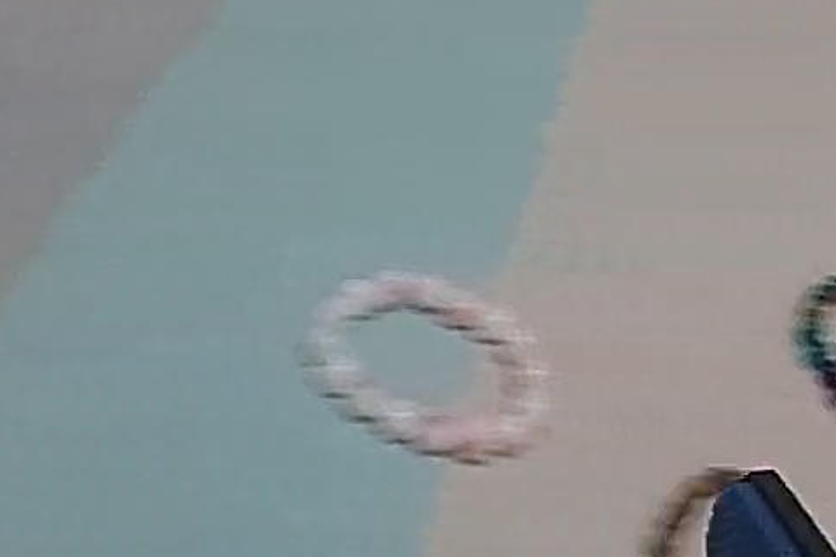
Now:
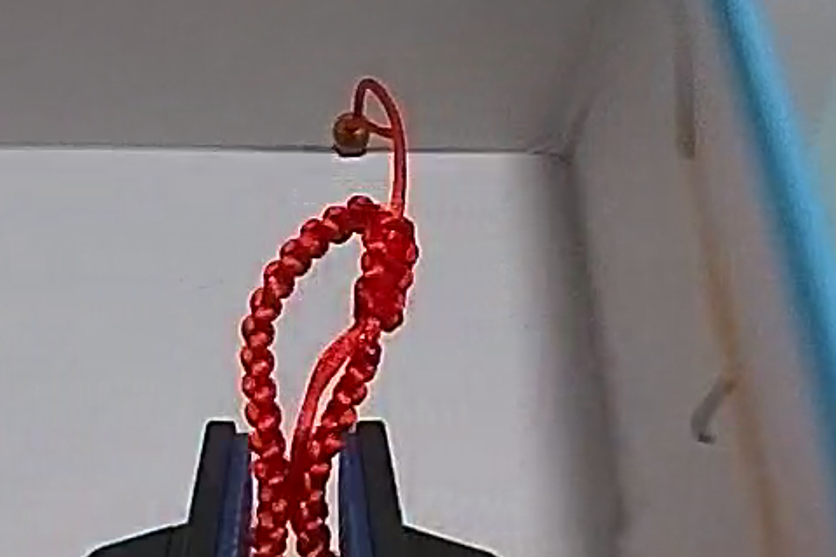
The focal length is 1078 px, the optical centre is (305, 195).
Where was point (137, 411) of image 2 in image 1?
out of view
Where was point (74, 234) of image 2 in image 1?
out of view
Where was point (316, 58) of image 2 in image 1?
out of view
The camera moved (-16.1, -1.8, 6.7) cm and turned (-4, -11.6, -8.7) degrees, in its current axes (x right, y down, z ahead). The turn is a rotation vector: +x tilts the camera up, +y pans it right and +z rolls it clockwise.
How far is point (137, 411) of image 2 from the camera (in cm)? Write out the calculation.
In image 1: out of view, so can't triangulate
Estimated depth ~ 25.9 cm
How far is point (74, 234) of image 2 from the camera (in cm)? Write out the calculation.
In image 1: out of view, so can't triangulate
Estimated depth ~ 28.8 cm
